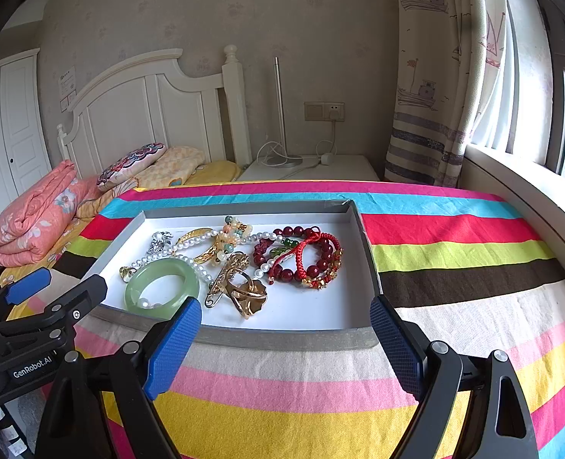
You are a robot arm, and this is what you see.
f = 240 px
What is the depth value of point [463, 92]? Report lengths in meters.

0.341 meters

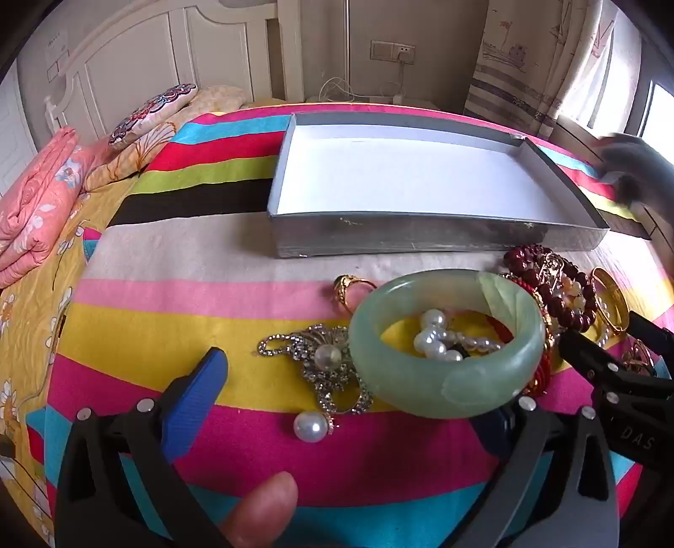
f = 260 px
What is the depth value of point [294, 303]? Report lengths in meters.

0.131 meters

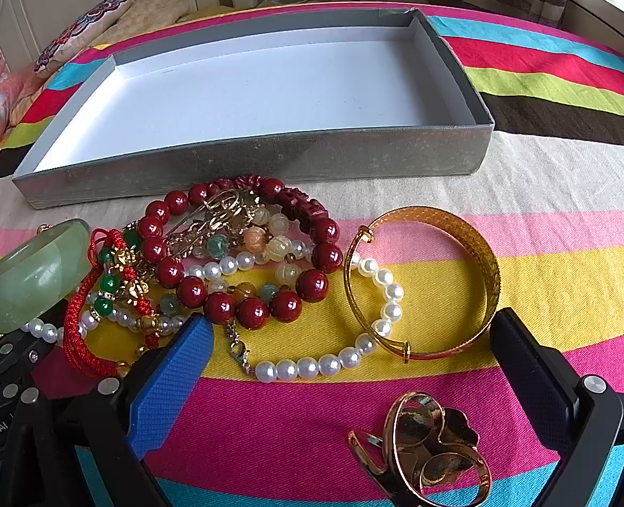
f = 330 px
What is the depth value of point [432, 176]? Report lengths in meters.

0.147 meters

